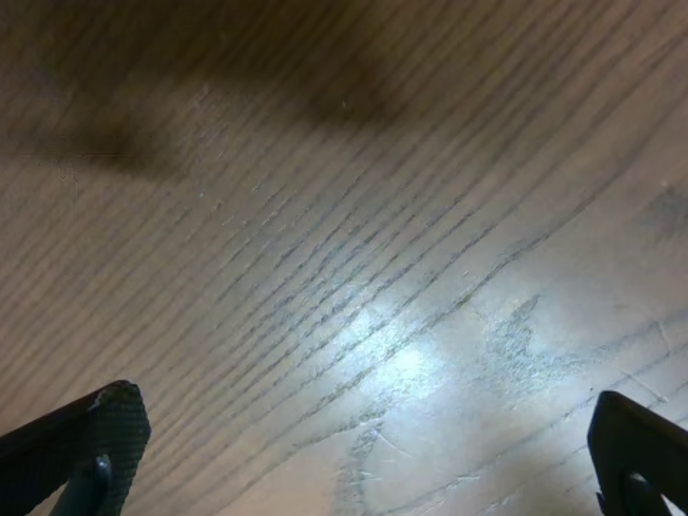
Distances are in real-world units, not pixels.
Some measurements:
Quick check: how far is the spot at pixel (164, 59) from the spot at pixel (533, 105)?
0.109m
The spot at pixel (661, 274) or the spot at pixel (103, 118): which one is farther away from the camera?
the spot at pixel (661, 274)
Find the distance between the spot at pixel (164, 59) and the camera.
0.132m
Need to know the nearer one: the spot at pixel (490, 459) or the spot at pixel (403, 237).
the spot at pixel (403, 237)
